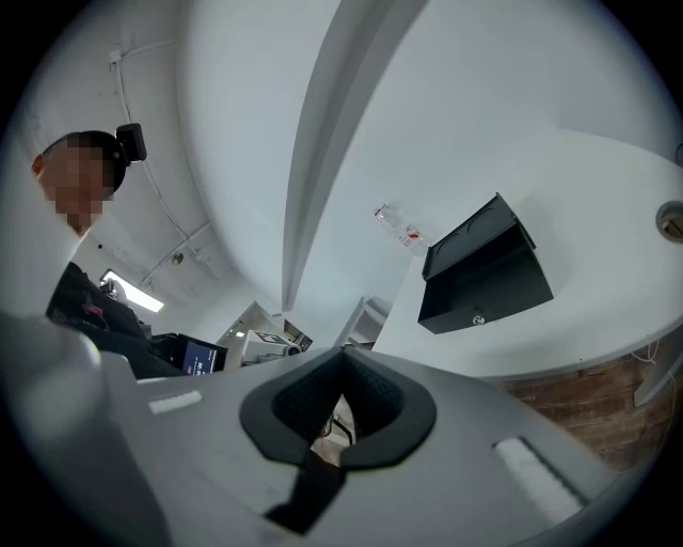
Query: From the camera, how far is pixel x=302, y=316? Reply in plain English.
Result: The depth at pixel x=302, y=316 is 286.7 cm.
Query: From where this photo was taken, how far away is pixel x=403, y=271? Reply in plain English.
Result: Looking through the camera, pixel x=403, y=271 is about 89.8 cm away.
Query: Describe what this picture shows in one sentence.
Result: A fisheye view from a gripper shows an open black box with a lock and a clear plastic bottle on a white table, with a person in a black cap off to the left.
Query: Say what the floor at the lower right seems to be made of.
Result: Wood, or wood-look planks.
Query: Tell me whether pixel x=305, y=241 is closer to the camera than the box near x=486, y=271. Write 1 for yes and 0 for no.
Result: 0
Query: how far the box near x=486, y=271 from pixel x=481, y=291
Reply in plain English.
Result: A string stretched from the box near x=486, y=271 to pixel x=481, y=291 would measure 4.5 cm.
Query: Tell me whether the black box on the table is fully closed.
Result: No, its lid is open.
